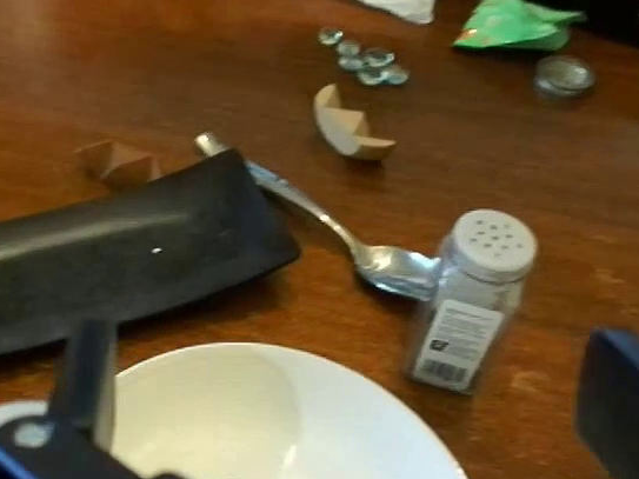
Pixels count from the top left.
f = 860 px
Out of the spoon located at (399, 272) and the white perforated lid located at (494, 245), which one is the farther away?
The spoon, it's more distant.

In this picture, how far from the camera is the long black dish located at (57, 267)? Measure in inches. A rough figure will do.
19 in.

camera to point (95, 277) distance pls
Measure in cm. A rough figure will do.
49 cm from the camera.

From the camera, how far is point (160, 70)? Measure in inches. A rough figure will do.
Looks like 26 in.

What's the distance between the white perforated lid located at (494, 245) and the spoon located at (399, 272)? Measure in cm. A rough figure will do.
I'd say 11 cm.

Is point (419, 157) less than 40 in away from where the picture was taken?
Yes.

